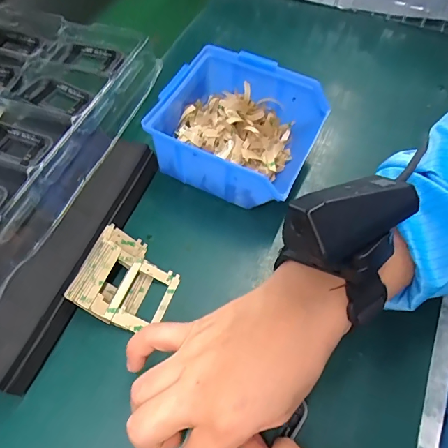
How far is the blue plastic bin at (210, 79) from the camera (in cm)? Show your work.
Edge pixels: (164, 87), (306, 158)
True size ≈ 14.8 cm
Size in pixels = √((306 - 164)² + (158 - 87)²) = 159 px
Focal length ≈ 390 px
Distance = focal length × true size / size in pixels = 390 × 14.8 / 159 = 36.3 cm
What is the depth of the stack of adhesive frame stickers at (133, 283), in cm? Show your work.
Edge pixels: (86, 258), (167, 308)
True size ≈ 7.6 cm
Size in pixels = √((167 - 86)² + (308 - 258)²) = 95 px
Distance = focal length × true size / size in pixels = 390 × 7.6 / 95 = 31.2 cm
